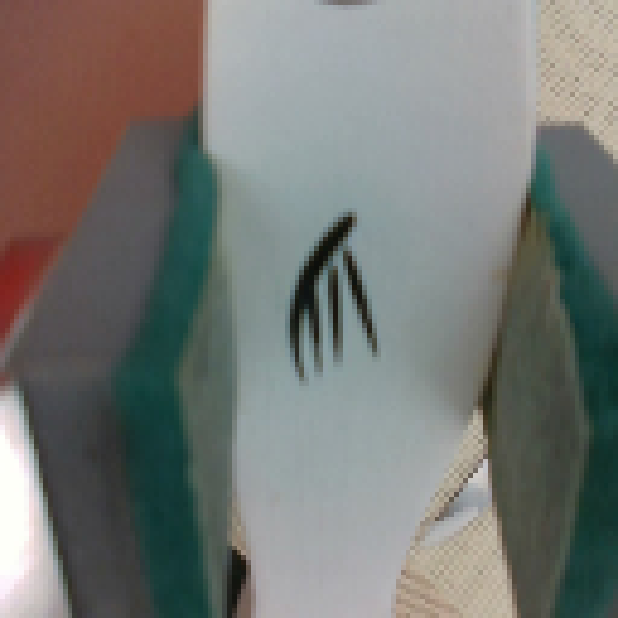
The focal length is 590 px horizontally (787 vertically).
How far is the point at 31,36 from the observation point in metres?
0.156

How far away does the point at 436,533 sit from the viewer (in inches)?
9.35

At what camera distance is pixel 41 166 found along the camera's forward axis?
0.537ft

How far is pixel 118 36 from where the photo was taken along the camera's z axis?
159 millimetres

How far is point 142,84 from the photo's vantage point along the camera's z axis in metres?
0.162

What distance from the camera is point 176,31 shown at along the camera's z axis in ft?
0.526

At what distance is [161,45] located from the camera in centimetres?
16.1

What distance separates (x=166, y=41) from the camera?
6.33 inches

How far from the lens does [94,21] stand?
0.158 m
